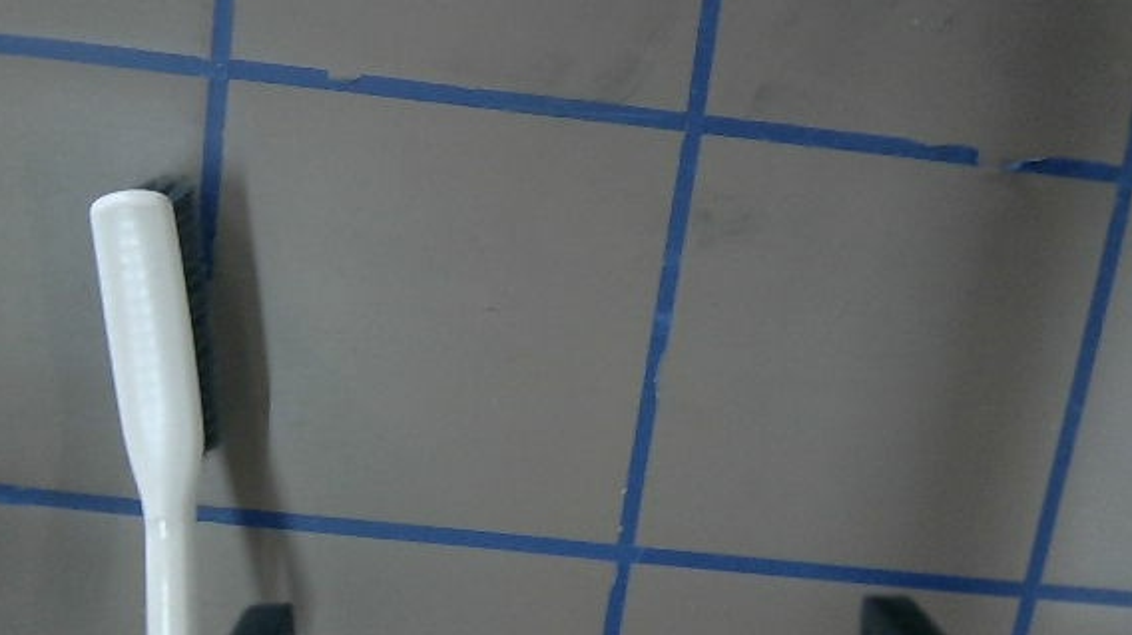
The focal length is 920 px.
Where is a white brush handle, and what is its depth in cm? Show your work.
Location: (134, 227)
Edge pixels: (128, 457), (201, 448)
Size in pixels = sqrt((201 - 128)^2 + (457 - 448)^2) = 74 px
Physical size ≈ 3.3 cm
Distance = focal length * physical size / size in pixels = 920 * 3.3 / 74 = 41.0 cm
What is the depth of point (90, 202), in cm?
47.3
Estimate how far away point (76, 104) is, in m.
0.46
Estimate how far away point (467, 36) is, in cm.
46.5
